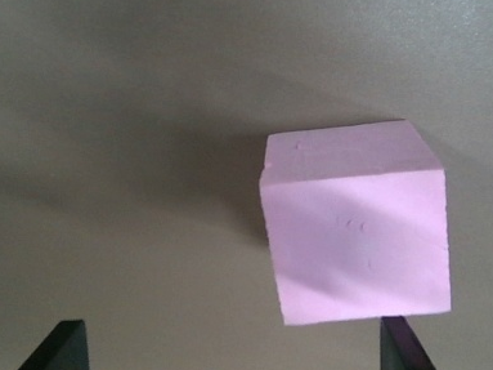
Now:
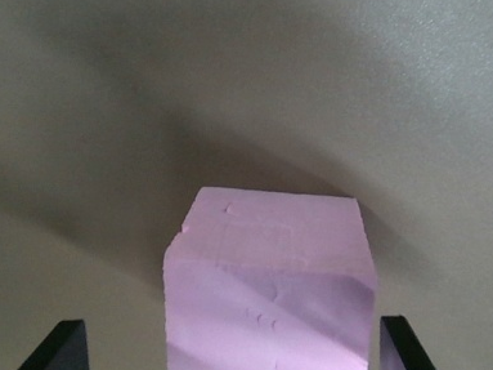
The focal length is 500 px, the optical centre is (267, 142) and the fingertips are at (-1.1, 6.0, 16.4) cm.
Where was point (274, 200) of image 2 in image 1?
[336, 133]
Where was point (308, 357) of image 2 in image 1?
[395, 250]
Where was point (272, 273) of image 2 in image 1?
[353, 182]
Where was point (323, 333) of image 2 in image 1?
[405, 226]
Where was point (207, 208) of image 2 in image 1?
[281, 148]
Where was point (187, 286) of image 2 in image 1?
[283, 208]
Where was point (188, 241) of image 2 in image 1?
[275, 172]
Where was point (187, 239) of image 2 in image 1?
[273, 171]
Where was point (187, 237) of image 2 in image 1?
[272, 170]
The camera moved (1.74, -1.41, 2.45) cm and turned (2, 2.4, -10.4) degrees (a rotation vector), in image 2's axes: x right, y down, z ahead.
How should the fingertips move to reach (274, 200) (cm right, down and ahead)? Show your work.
In image 1: (336, 133)
Lens distortion: small
With the camera's turn undone = (336, 133) rotated by (-2, -2.4, 10.4) degrees = (314, 161)
Parallax in x = 314 − 274 = 40 px
Pixels from centre = 314 − 267 = 47 px
Depth = (focal length × move right − pixels from centre × move ahead) / parallax = (500 × 1.74 − 47 × 2.45) / 40 = (870 − 115.15) / 40 = 754.85 / 40 = 18.9 cm
Right of the camera = (x − centre x) × depth / focal length = (274 − 267) × 18.9 / 500 = 0.3 cm
Down from the camera = (y − centre y) × depth / focal length = (200 − 142) × 18.9 / 500 = 2.2 cm
Offset = (right, down, depth) − fingertips = (0.3, 2.2, 18.9) − (-1.1, 6.0, 16.4) = (1.4, -3.8, 2.5) cm
Between the fingers? no
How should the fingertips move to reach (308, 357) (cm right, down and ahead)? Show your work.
In image 1: (395, 250)
Lens distortion: small
With the camera's turn undone = (395, 250) rotated by (-2, -2.4, 10.4) degrees = (351, 287)
Parallax in y = 287 − 357 = -70 px
Pixels from centre = 287 − 142 = 145 px
Depth = (focal length × move down − pixels from centre × move ahead) / parallax = (500 × (-1.41) − 145 × 2.45) / (-70) = (-705 − 355.25) / (-70) = -1060.25 / (-70) = 15.1 cm
Right of the camera = (x − centre x) × depth / focal length = (308 − 267) × 15.1 / 500 = 1.2 cm
Down from the camera = (y − centre y) × depth / focal length = (357 − 142) × 15.1 / 500 = 6.5 cm
Offset = (right, down, depth) − fingertips = (1.2, 6.5, 15.1) − (-1.1, 6.0, 16.4) = (2.3, 0.5, -1.3) cm
Between the fingers? maybe
